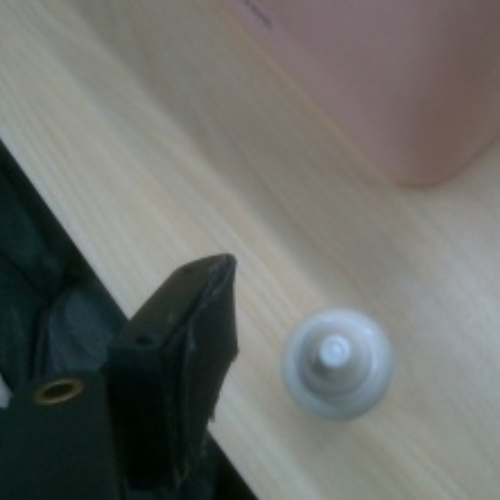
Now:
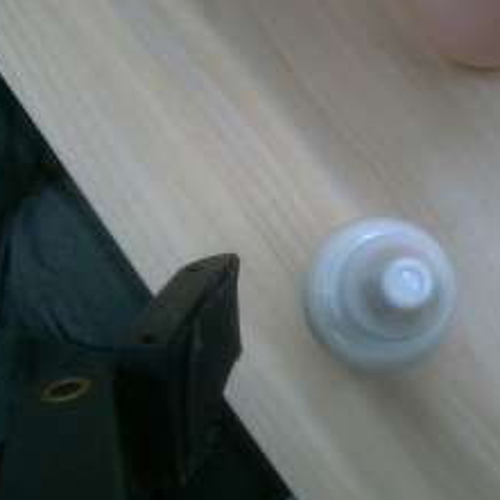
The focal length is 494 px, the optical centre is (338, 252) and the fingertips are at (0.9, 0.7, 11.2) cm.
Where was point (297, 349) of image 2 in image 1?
[286, 416]
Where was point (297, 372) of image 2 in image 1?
[287, 434]
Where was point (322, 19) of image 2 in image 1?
[295, 156]
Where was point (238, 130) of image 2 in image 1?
[234, 243]
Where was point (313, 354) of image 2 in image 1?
[299, 419]
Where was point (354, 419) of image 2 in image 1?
[335, 472]
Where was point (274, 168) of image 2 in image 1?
[263, 271]
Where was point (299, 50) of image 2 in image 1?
[279, 181]
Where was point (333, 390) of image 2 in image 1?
[318, 448]
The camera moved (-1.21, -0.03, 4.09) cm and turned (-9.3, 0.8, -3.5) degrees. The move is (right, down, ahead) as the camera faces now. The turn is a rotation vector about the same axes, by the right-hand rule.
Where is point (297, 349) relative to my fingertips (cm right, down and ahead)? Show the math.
Match in image 1: (286, 416)
Lens distortion: small
Without the rotation = (286, 416) rotated by (9.3, -0.8, 3.5) degrees = (274, 328)
Parallax in x = 274 - 297 = -23 px
Pixels from centre = 274 - 338 = -64 px
Depth = (focal length * move right - pixels from centre * move ahead) / parallax = (494 * (-1.21) - (-64) * 4.09) / (-23) = (-597.74 - (-261.76)) / (-23) = -335.98 / (-23) = 14.6 cm
Right of the camera = (x - centre x) * depth / focal length = (297 - 338) * 14.6 / 494 = -1.2 cm
Down from the camera = (y - centre y) * depth / focal length = (349 - 252) * 14.6 / 494 = 2.9 cm
From the fingertips = (right, down, depth) - fingertips = (-1.2, 2.9, 14.6) - (0.9, 0.7, 11.2) = (-2.1, 2.2, 3.4) cm
Between the fingers? no
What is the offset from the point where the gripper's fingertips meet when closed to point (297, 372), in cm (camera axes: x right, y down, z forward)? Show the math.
Match in image 1: (287, 434)
Lens distortion: small
Without the rotation = (287, 434) rotated by (9.3, -0.8, 3.5) degrees = (274, 344)
Parallax in y = 344 - 372 = -28 px
Pixels from centre = 344 - 252 = 92 px
Depth = (focal length * move down - pixels from centre * move ahead) / parallax = (494 * (-0.03) - 92 * 4.09) / (-28) = (-14.82 - 376.28) / (-28) = -391.1 / (-28) = 14.0 cm
Right of the camera = (x - centre x) * depth / focal length = (297 - 338) * 14.0 / 494 = -1.2 cm
Down from the camera = (y - centre y) * depth / focal length = (372 - 252) * 14.0 / 494 = 3.4 cm
From the fingertips = (right, down, depth) - fingertips = (-1.2, 3.4, 14.0) - (0.9, 0.7, 11.2) = (-2.1, 2.7, 2.8) cm
Between the fingers? no
